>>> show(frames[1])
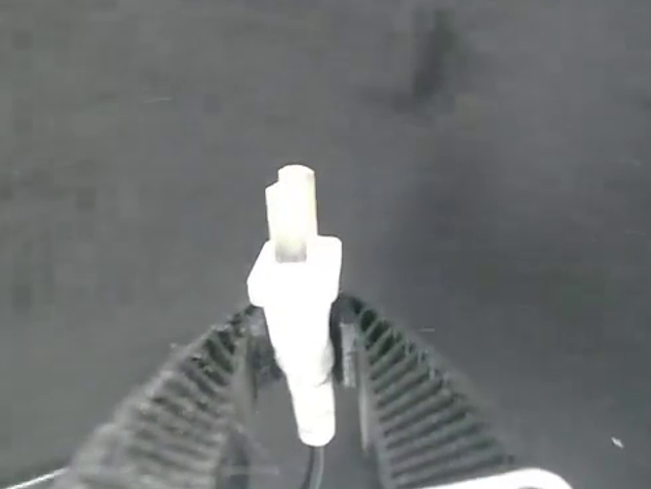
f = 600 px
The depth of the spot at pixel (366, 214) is 6.8 inches.
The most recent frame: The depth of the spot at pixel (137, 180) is 6.7 inches.
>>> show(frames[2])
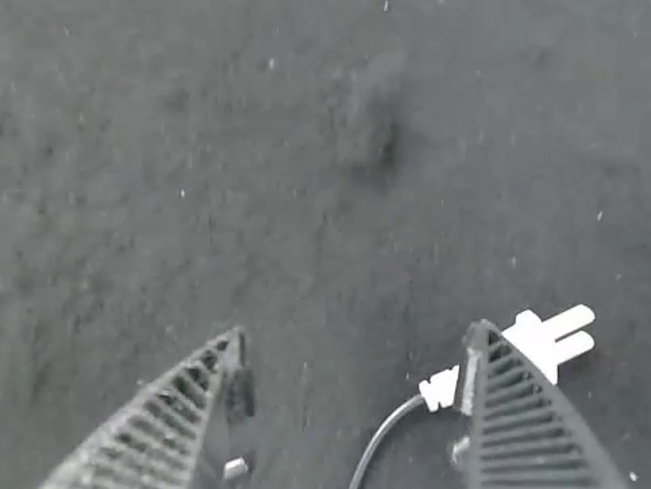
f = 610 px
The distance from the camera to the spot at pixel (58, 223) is 7.7 inches.
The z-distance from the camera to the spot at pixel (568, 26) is 8.9 inches.
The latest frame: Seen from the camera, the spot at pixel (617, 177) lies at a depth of 8.2 inches.
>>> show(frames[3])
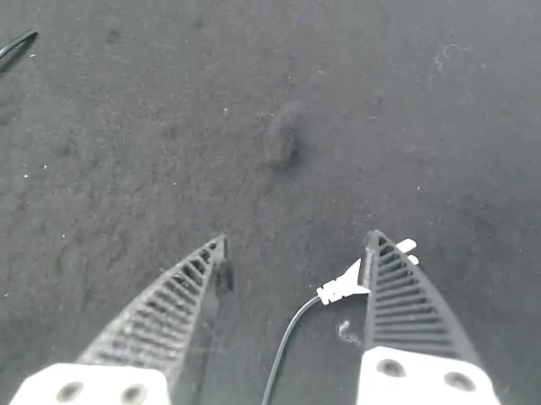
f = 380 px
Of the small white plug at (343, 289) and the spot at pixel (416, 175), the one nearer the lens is the small white plug at (343, 289).
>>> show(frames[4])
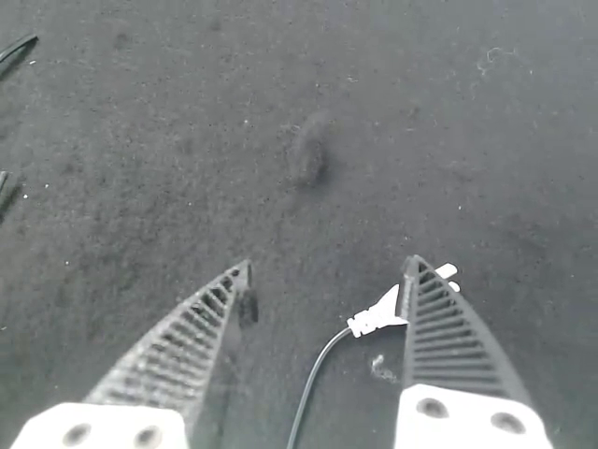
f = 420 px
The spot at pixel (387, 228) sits 8.4 inches from the camera.
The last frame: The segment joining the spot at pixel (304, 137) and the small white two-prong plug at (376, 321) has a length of 4.1 inches.
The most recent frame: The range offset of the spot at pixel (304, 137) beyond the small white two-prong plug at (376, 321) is 1.6 inches.
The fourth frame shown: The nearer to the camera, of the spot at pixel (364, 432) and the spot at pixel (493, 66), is the spot at pixel (364, 432).
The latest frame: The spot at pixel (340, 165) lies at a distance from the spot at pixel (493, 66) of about 4.5 inches.
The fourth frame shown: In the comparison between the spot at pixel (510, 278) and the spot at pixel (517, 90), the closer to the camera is the spot at pixel (510, 278).
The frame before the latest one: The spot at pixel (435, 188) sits 8.6 inches from the camera.
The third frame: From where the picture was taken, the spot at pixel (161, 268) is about 7.7 inches away.
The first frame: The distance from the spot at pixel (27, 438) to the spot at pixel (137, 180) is 3.1 inches.
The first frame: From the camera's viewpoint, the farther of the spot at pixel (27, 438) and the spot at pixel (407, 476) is the spot at pixel (27, 438).
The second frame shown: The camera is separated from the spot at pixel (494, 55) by 8.7 inches.
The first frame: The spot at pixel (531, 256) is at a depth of 6.9 inches.
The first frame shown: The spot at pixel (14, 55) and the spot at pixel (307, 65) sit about 3.2 inches from each other.
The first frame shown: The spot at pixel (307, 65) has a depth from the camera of 6.8 inches.
